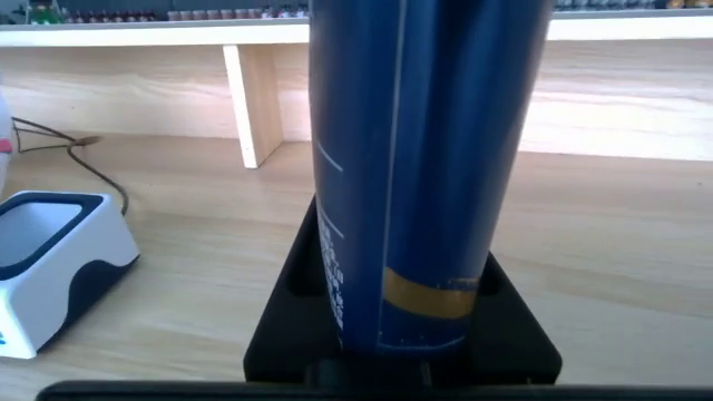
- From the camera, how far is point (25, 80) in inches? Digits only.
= 23.4
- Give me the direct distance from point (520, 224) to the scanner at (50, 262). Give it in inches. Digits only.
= 14.0
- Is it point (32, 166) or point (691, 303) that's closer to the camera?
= point (691, 303)
